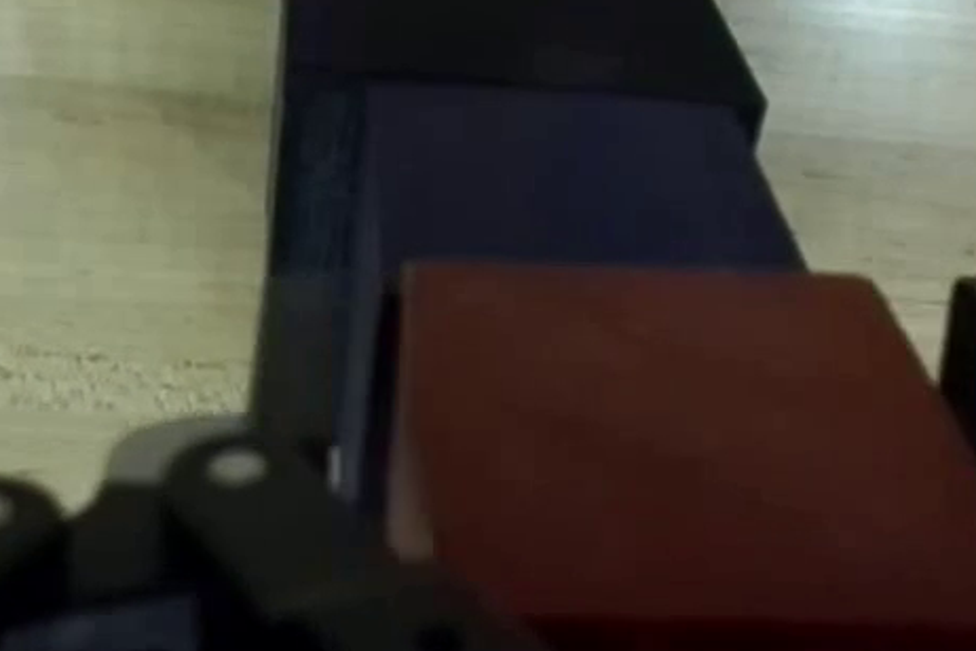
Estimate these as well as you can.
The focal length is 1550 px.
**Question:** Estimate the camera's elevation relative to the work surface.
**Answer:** The camera is at 251 mm.

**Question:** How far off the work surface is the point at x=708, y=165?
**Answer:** Its height is 85 mm.

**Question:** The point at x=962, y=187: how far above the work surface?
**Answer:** Its height is 0 mm.

